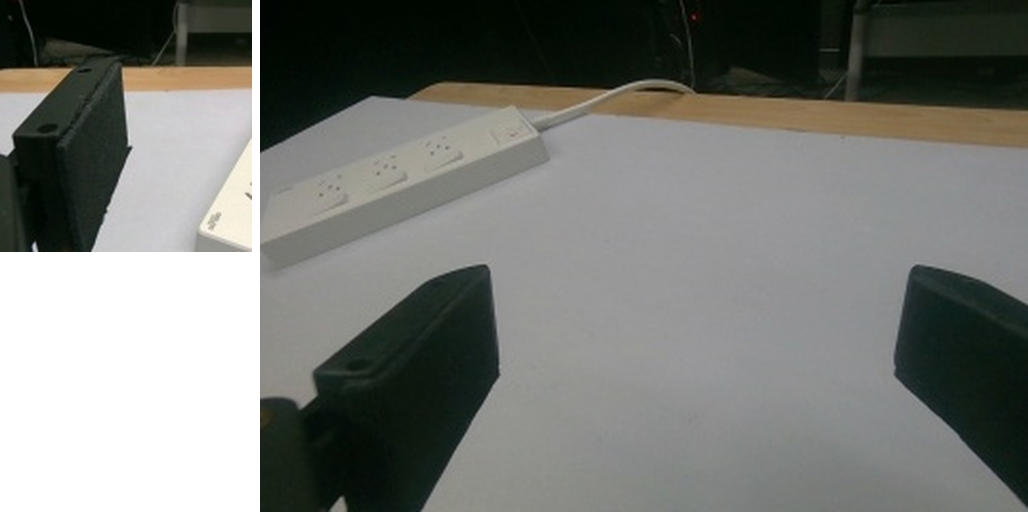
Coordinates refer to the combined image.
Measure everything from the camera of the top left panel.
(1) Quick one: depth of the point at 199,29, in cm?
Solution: 180.1cm
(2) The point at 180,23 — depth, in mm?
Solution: 1729mm
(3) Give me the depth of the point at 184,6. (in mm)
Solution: 1692mm
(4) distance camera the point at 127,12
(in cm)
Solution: 204.0cm
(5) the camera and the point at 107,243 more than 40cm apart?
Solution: no
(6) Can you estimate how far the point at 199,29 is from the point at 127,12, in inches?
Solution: 16.3in
